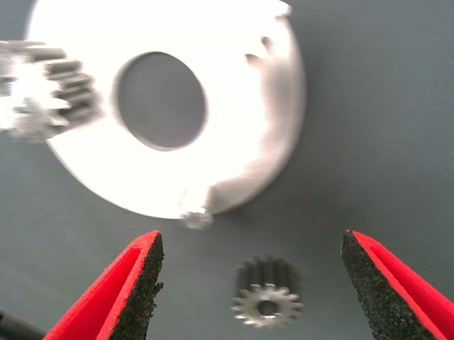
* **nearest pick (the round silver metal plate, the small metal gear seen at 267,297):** round silver metal plate
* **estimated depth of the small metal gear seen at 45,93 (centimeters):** 11
